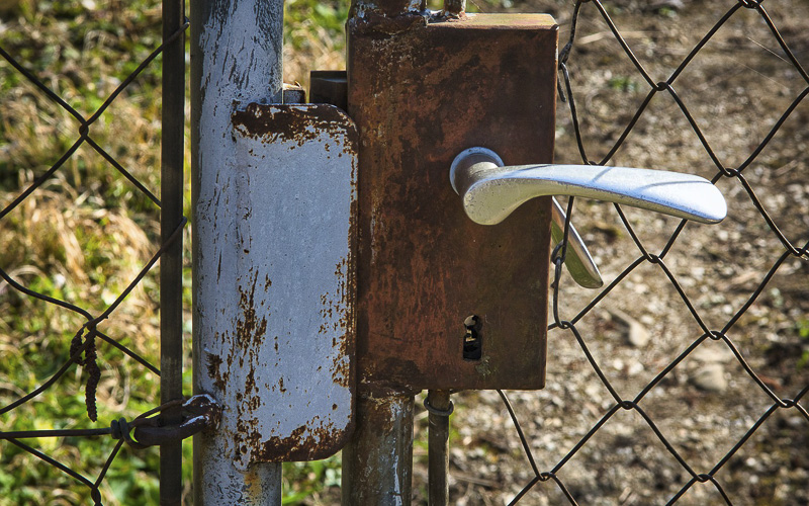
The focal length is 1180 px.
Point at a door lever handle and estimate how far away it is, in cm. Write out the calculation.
Position in the image: (577, 180)
Opposite edges: (450, 180), (723, 198)
Span in pixels = √((723 − 450)² + (198 − 180)²) = 274 px
Physical span ≈ 11.8 cm
Distance from the camera = focal length × physical span / span in pixels = 1180 × 11.8 / 274 = 50.8 cm
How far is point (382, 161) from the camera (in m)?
0.56
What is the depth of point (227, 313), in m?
0.56
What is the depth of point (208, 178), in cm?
55.3
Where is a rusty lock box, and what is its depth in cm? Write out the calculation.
Position in the image: (424, 223)
Opposite edges: (448, 387), (451, 19)
Span in pixels = √((451 − 448)² + (387 − 19)²) = 368 px
Physical span ≈ 17.9 cm
Distance from the camera = focal length × physical span / span in pixels = 1180 × 17.9 / 368 = 57.4 cm
